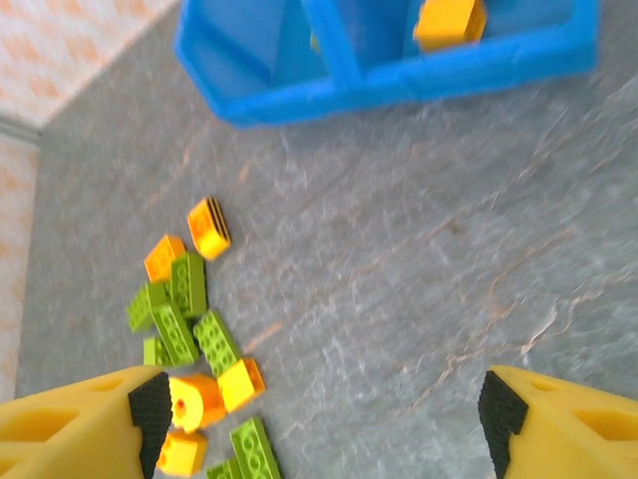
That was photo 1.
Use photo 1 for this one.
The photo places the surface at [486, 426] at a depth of 9.0 cm.
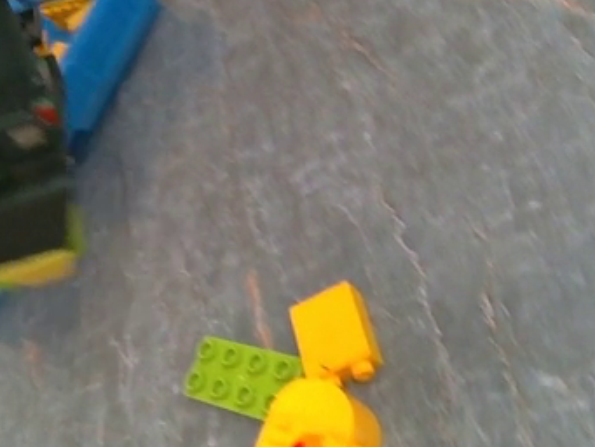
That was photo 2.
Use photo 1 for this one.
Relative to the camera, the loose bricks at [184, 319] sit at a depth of 40.4 cm.
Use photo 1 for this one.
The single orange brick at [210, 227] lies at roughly 40.0 cm from the camera.
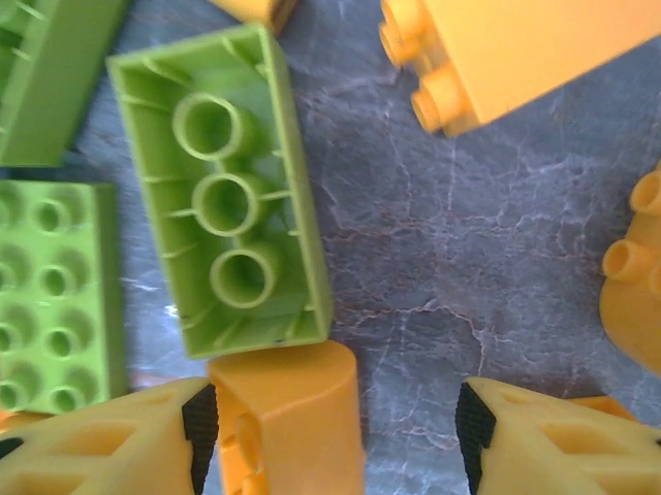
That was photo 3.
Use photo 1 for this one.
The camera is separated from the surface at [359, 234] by 32.6 cm.
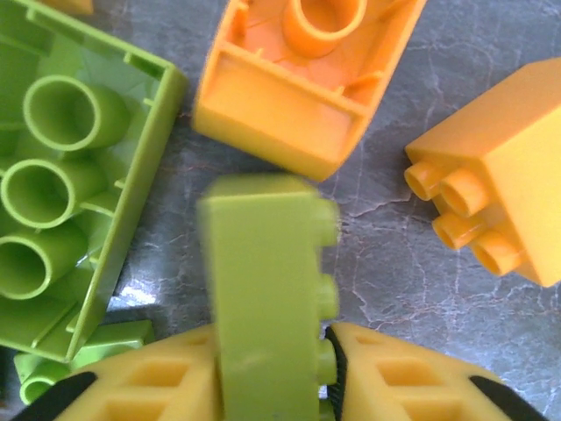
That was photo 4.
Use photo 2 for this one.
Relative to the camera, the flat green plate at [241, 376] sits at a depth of 33.1 cm.
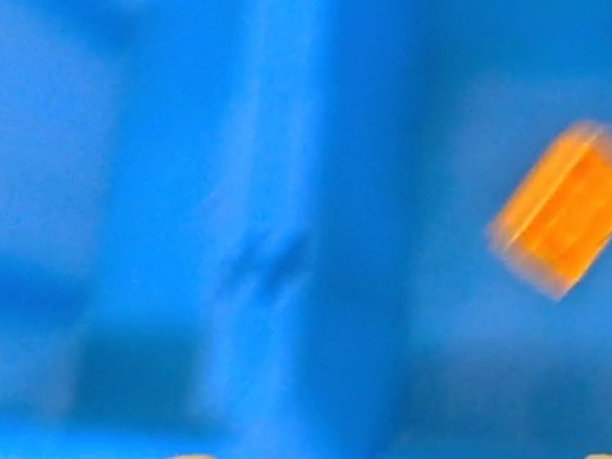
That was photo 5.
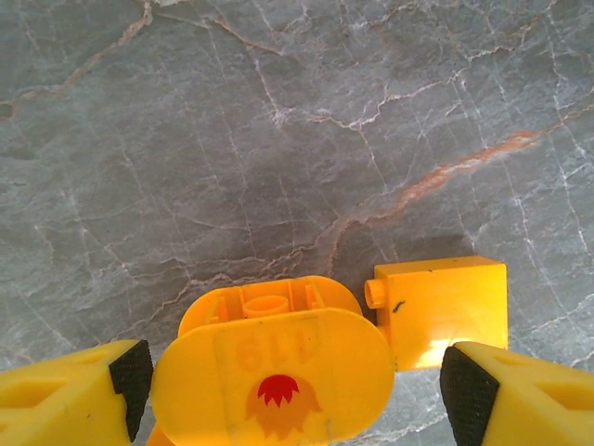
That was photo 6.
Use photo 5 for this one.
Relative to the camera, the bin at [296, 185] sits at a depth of 16.1 cm.
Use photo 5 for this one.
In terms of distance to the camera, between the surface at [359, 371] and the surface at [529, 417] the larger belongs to the surface at [529, 417].
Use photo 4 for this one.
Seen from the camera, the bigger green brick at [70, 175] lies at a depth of 6.5 cm.
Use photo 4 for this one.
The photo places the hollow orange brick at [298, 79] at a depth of 6.2 cm.
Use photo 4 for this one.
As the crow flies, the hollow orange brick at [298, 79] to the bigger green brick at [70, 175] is 4.7 cm.
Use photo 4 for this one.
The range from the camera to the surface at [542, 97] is 6.5 cm.
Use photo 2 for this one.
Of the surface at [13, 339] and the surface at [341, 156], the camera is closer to the surface at [341, 156].
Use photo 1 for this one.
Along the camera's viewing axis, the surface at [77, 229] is 62.0 cm out.
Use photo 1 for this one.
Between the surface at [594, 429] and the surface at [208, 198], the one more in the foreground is the surface at [594, 429].
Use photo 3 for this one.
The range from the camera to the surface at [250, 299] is 8.8 cm.
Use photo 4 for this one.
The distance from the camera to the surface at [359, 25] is 7.3 cm.
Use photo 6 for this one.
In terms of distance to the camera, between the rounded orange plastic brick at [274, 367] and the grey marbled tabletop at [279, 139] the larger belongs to the grey marbled tabletop.
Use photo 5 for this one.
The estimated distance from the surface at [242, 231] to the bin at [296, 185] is 1.8 cm.
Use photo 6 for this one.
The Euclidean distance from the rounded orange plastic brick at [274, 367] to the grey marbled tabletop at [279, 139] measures 7.0 cm.
